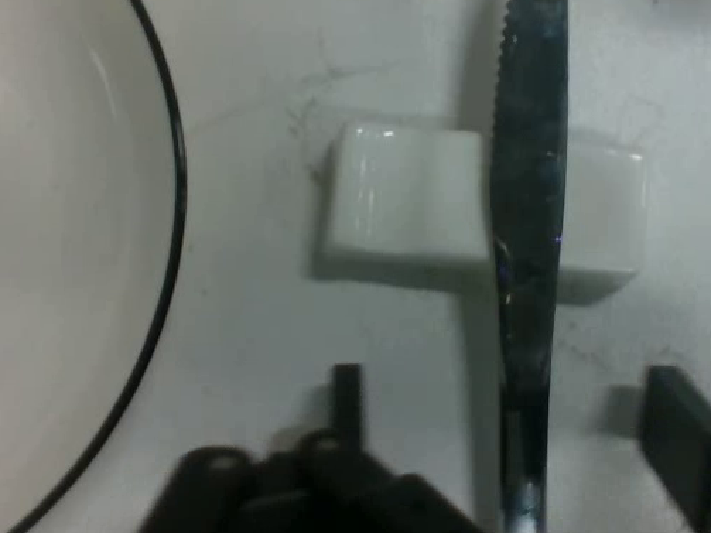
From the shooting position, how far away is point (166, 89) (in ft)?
0.636

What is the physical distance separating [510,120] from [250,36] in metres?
0.069

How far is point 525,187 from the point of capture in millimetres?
191

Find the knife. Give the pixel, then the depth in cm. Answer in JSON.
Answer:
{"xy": [529, 191], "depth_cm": 19.1}

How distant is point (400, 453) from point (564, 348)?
0.046 metres

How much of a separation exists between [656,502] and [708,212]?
0.229 ft

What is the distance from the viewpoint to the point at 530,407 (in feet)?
0.635

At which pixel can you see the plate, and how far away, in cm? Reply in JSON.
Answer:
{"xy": [36, 233], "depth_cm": 20.4}

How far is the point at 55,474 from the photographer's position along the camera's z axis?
0.182 meters

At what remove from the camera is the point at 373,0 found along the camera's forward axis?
0.215 m

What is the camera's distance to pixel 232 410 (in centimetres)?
20.0

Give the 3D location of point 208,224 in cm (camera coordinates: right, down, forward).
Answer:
(-3.6, -1.0, 20.7)

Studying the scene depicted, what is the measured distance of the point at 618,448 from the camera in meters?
0.199

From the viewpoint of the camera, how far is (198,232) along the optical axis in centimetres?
20.6

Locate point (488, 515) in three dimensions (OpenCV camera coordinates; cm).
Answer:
(3.0, 5.7, 19.8)

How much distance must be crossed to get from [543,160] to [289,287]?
66 mm
